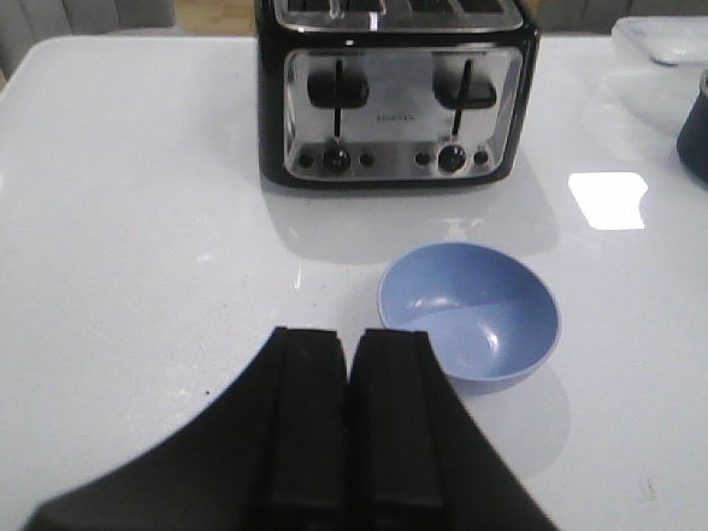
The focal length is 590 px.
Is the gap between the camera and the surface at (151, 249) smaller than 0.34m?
No.

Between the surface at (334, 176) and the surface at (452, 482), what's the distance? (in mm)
518mm.

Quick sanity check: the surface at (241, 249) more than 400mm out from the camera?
Yes.

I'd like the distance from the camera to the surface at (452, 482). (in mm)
76mm.

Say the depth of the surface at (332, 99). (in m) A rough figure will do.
0.51m.

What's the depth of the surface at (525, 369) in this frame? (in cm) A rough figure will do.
40cm.

